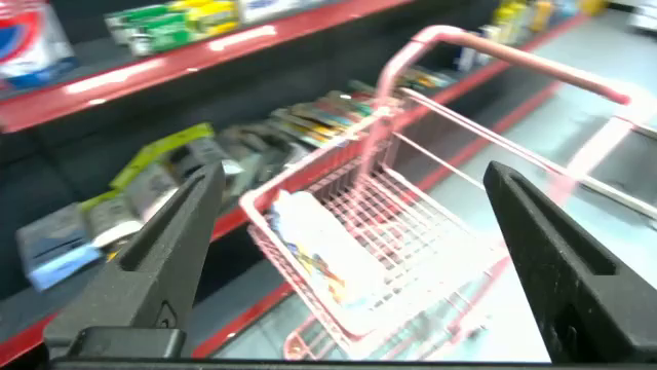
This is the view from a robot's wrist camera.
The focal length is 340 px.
**Question:** From the camera's point of view, is point (362, 283) more than 0.4 m away?
[a] No
[b] Yes
**Answer:** b

**Question:** From where the camera is, is point (563, 119) the more distant one compared to point (18, 28)?
[a] No
[b] Yes
**Answer:** b

**Question:** Depth-wise, point (494, 154) or point (203, 348): which comes first?
[a] point (203, 348)
[b] point (494, 154)
**Answer:** a

**Question:** Depth to point (255, 325), please.
[a] 1.154 m
[b] 1.928 m
[c] 0.414 m
[d] 0.691 m
**Answer:** a

**Question:** camera to point (470, 207) distance pls
[a] 1.476 m
[b] 0.685 m
**Answer:** a

**Question:** Tell me the distance between point (18, 28) and point (563, 119).
[a] 2.166 m
[b] 4.375 m
**Answer:** a

**Question:** How far is point (470, 207) from point (255, 325)?
[a] 0.651 m
[b] 0.266 m
[c] 0.416 m
[d] 1.018 m
**Answer:** d

